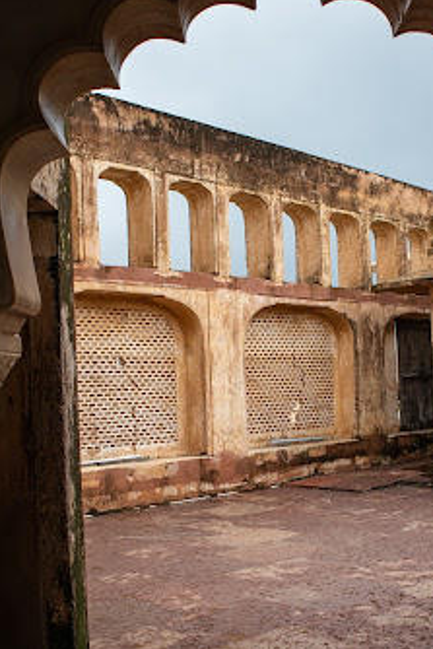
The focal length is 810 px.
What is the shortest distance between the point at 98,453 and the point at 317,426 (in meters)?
5.07

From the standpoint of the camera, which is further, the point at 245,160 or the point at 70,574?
the point at 245,160

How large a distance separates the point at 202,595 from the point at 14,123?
4683mm

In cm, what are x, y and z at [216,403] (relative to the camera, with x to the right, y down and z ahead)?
(1, 126, 1291)

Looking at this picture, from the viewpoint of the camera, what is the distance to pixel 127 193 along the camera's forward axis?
1275 centimetres

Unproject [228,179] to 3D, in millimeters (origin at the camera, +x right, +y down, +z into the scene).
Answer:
(208, -2359, 13551)

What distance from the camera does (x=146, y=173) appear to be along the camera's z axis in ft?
40.2

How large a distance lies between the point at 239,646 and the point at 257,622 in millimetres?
531

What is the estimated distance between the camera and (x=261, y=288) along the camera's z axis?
45.7 feet

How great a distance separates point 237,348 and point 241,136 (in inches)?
140

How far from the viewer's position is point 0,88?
2488 millimetres

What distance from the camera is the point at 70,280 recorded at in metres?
4.57

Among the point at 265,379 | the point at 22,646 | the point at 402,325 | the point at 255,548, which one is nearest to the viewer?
the point at 22,646

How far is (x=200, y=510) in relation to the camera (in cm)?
1109

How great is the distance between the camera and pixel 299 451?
1403cm

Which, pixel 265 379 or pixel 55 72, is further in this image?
pixel 265 379

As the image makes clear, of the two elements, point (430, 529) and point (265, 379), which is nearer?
point (430, 529)

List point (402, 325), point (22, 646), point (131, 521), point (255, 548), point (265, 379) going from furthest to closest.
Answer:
1. point (402, 325)
2. point (265, 379)
3. point (131, 521)
4. point (255, 548)
5. point (22, 646)

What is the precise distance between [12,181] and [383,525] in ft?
25.1

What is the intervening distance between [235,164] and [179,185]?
1.21 meters

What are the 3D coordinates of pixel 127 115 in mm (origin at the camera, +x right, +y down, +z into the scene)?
(-1266, -2991, 12097)

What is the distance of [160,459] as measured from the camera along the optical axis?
12.3 m

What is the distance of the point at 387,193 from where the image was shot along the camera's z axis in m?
17.0
